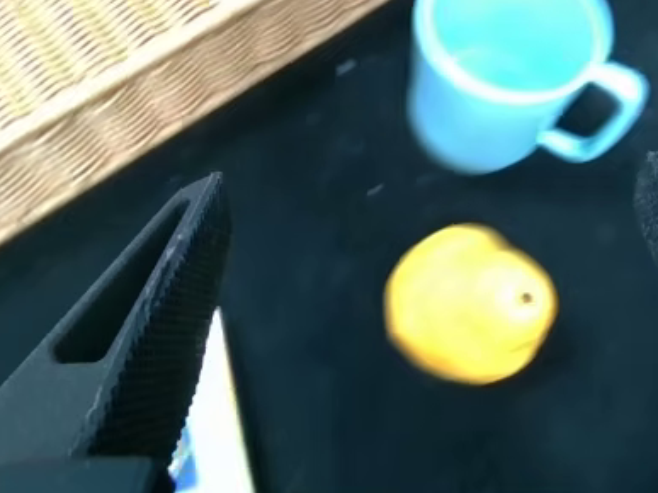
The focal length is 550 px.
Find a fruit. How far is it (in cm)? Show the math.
Position in the image: (471, 306)
Opposite edges: (401, 258), (533, 357)
Size in the image = √((533 − 401)² + (357 − 258)²) = 165 px
Real size ≈ 7.1 cm
Distance = focal length × real size / size in the image = 550 × 7.1 / 165 = 23.7 cm
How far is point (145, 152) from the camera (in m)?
0.301
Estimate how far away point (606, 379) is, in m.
0.273
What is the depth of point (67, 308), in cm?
27.1
